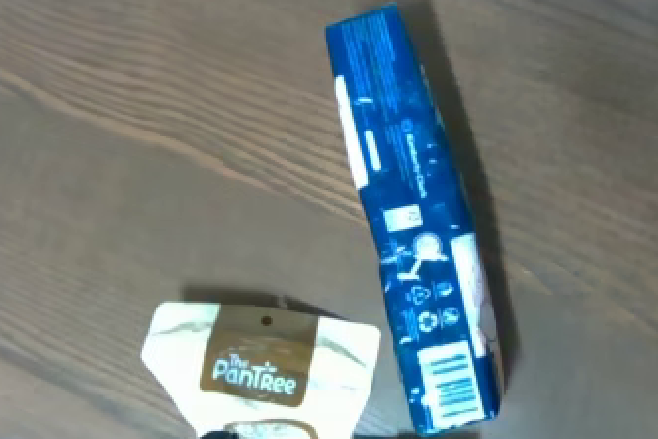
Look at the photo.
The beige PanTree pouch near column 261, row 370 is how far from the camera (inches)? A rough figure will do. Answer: Approximately 17 inches.
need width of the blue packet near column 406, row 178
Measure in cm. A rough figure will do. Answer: Approximately 6 centimeters.
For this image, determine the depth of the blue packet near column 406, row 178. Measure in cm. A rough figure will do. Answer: Approximately 40 centimeters.
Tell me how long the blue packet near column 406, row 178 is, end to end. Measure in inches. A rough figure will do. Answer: Approximately 10 inches.
